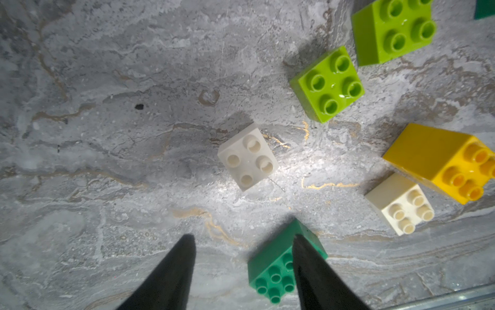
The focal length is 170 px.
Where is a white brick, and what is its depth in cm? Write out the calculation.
Pixel: (248, 157)
Edge pixels: (228, 171), (268, 145)
Span in the image = √((268 - 228)² + (171 - 145)²) = 48 px
Physical span ≈ 3.1 cm
Depth = focal length × physical span / span in the image = 170 × 3.1 / 48 = 11.0 cm
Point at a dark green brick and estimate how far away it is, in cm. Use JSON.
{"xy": [275, 263], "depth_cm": 14.3}
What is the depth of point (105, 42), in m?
0.112
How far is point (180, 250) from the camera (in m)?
0.081
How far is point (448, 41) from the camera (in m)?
0.119
